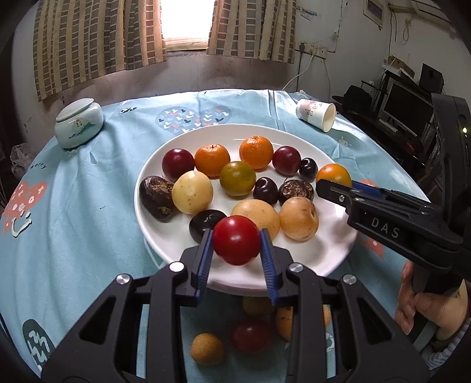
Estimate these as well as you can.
The estimated depth of the white oval plate from the camera is 154 millimeters.
The camera sees the paper cup at a depth of 353 millimeters.
The red tomato near (x=236, y=236) measures 30 millimeters across.
